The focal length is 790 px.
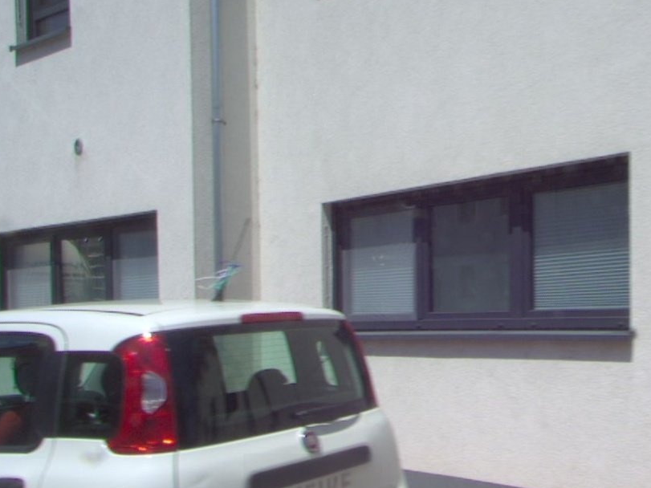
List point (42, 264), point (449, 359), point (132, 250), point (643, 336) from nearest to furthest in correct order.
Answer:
point (643, 336) < point (449, 359) < point (132, 250) < point (42, 264)

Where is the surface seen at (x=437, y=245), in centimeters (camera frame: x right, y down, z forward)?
(87, 0, 616)

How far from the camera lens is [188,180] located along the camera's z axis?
7267 millimetres

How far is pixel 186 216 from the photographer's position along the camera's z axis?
7.24 metres

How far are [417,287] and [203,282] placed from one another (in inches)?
78.7

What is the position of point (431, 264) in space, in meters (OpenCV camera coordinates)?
(0.82, 0.15, 6.11)

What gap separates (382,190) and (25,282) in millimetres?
4922

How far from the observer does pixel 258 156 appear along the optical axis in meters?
7.63

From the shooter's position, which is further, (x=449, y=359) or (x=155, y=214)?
(x=155, y=214)

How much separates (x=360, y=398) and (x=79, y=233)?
5.83 meters

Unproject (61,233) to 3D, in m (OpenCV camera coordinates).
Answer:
(-2.63, -0.07, 8.91)

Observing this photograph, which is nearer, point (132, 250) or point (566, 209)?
point (566, 209)

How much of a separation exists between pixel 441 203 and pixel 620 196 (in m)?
1.52

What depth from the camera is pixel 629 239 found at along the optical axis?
15.8 feet

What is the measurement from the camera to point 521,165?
207 inches

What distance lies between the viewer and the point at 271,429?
294 cm

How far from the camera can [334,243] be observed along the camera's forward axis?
690 cm

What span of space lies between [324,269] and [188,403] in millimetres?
4055

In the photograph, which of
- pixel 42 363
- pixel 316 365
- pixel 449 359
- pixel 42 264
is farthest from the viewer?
pixel 42 264

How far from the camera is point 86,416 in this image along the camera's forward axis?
11.3 feet

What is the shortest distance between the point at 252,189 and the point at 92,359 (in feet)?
15.1

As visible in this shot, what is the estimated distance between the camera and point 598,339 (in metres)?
4.60
